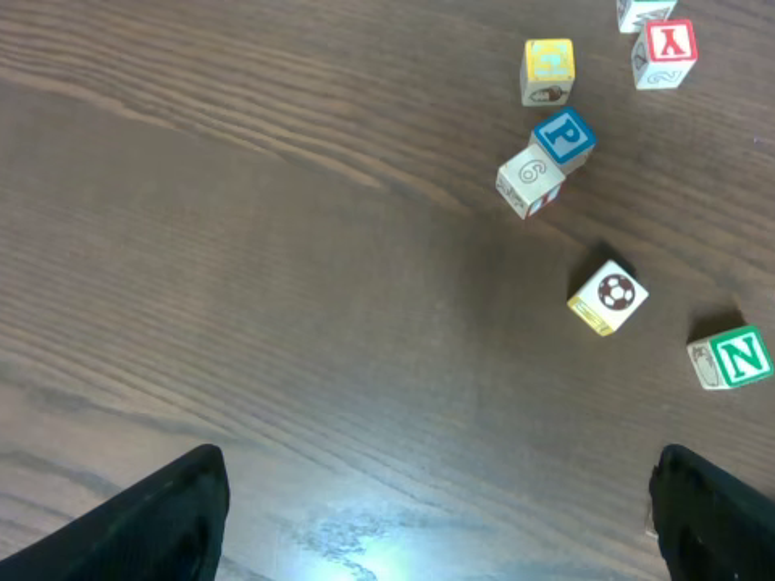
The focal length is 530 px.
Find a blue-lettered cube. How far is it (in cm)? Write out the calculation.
Pixel: (565, 137)
Endpoints: (546, 121), (585, 160)
Apparent size = sqrt((585 - 546)**2 + (160 - 121)**2) = 55 px
True size ~ 3.4 cm
Distance from the camera = focal length * true size / apparent size = 530 * 3.4 / 55 = 32.8 cm
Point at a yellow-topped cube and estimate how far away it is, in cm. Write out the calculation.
Pixel: (548, 66)
Endpoints: (547, 39), (547, 105)
Apparent size = 105 - 39 = 66 px
True size ~ 4.1 cm
Distance from the camera = focal length * true size / apparent size = 530 * 4.1 / 66 = 32.9 cm
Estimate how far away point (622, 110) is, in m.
0.36
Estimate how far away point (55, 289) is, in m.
0.35
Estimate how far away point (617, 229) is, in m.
0.34
